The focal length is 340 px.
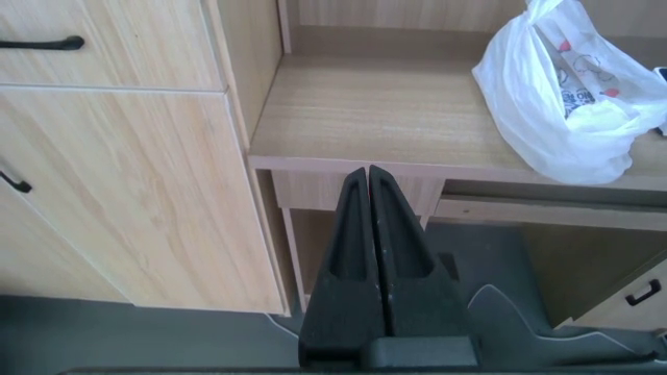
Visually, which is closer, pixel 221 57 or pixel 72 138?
pixel 221 57

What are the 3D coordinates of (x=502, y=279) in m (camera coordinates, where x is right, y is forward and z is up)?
(0.565, 1.147, -0.291)

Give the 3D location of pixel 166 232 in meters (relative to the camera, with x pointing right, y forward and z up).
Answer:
(-0.348, 0.689, -0.080)

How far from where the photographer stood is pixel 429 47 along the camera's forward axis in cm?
77.0

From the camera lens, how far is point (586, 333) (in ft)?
3.430

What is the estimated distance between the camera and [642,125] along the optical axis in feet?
1.546

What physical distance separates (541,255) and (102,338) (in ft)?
4.610

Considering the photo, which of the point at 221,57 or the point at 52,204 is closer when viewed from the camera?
the point at 221,57

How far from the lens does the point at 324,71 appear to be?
2.289ft

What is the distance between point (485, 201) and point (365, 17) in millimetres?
518

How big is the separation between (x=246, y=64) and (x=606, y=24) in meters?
0.871

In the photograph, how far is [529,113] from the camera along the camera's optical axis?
0.496m

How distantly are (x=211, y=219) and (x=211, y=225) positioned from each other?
0.81 inches

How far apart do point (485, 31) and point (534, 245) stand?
748 mm

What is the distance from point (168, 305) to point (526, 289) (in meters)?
1.132

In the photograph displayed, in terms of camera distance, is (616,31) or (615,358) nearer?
(616,31)

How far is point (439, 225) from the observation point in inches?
50.00

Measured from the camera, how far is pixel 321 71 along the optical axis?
2.288ft

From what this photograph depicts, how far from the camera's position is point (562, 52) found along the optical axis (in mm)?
659

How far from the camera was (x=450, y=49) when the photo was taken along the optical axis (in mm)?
769

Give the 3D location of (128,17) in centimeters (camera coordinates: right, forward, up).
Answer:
(-23.5, 37.7, 20.0)

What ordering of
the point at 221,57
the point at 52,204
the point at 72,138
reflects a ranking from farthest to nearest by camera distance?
the point at 52,204 → the point at 72,138 → the point at 221,57

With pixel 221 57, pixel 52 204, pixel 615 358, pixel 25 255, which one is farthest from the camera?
pixel 615 358
